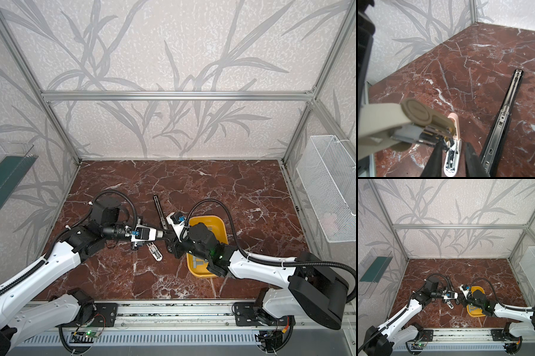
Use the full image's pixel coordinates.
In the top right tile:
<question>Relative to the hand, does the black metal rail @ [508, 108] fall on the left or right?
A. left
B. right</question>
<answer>B</answer>
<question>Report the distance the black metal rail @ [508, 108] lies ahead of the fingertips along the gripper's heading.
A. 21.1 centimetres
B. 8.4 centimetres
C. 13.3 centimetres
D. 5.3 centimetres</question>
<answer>C</answer>
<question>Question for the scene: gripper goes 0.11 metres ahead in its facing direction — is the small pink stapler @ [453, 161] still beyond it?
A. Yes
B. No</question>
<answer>B</answer>
